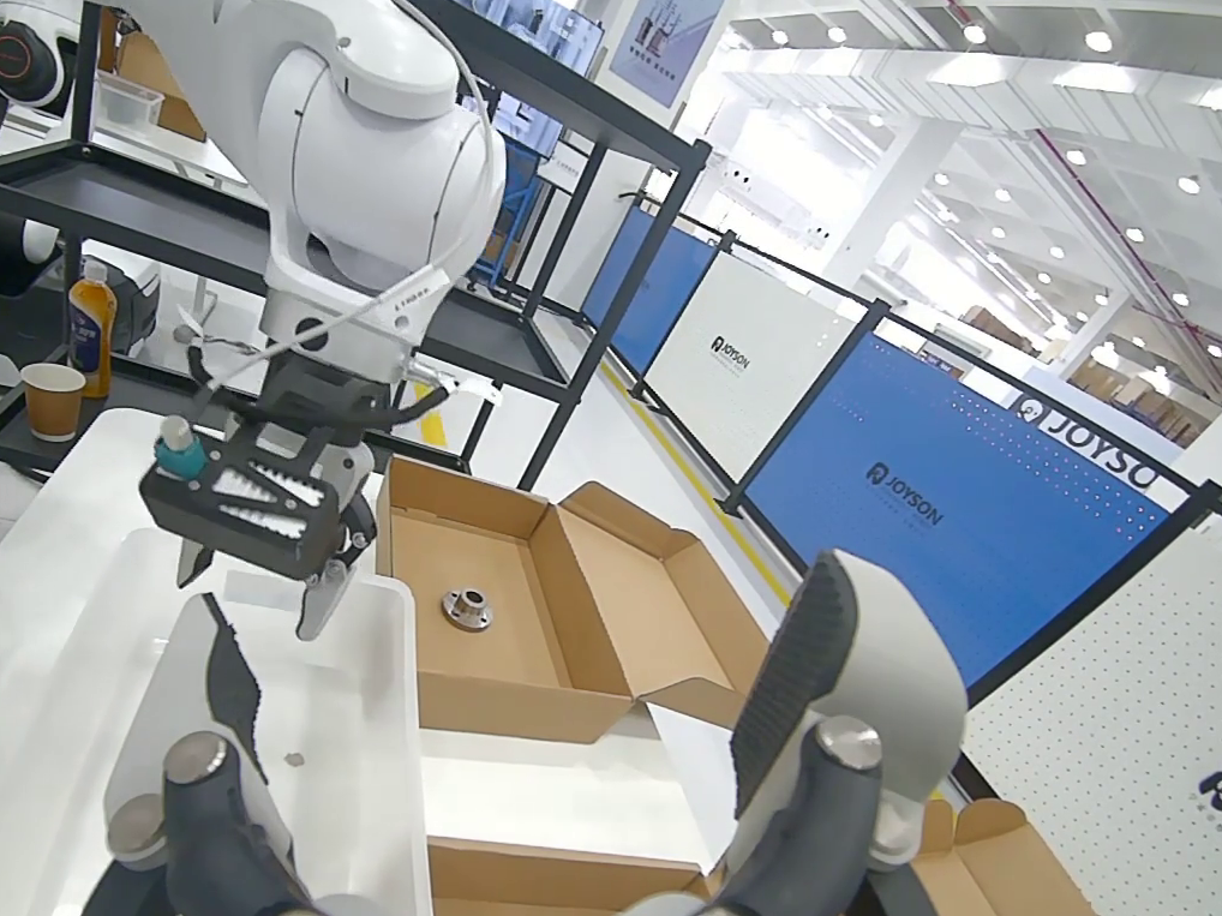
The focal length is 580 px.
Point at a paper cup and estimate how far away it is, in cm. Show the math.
Pixel: (53, 402)
Edge pixels: (54, 364), (54, 442)
Span in pixels = 442 − 364 = 78 px
Actual span ≈ 10.1 cm
Distance = focal length × actual span ÷ span in pixels = 580 × 10.1 ÷ 78 = 75.1 cm
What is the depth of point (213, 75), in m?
0.267
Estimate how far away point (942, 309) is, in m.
5.035
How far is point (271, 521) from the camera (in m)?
0.237
